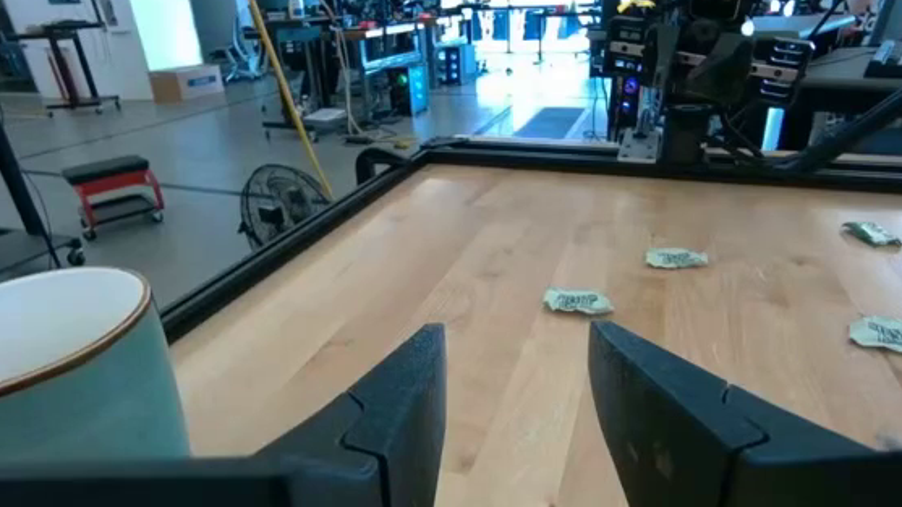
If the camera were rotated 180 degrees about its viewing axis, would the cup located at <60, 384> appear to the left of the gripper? No.
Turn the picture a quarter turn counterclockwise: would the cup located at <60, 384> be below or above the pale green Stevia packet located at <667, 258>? Below.
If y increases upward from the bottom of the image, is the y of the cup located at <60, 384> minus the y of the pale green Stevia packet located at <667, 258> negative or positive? Negative.
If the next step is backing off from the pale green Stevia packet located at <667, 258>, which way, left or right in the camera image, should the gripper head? Left.
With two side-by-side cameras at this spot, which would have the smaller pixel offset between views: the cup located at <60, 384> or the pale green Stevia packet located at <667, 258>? The pale green Stevia packet.
